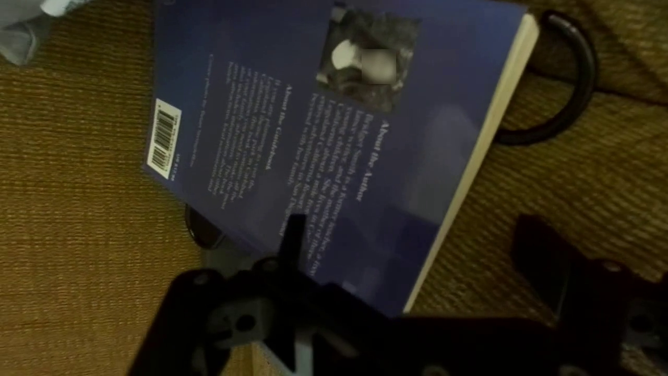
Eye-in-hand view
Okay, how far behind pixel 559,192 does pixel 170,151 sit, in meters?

0.12 m

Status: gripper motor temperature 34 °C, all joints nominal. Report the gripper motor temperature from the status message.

The gripper motor temperature is 34 °C.

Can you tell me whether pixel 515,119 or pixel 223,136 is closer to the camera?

Pixel 515,119

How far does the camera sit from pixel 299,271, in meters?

0.11 m

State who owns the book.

Can't tell from the photo.

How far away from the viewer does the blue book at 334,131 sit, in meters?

0.19 m

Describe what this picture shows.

A blue paperback book lies back cover up on brownish-yellow woven fabric, with a curved black object beside it and dark gripper parts in the foreground.

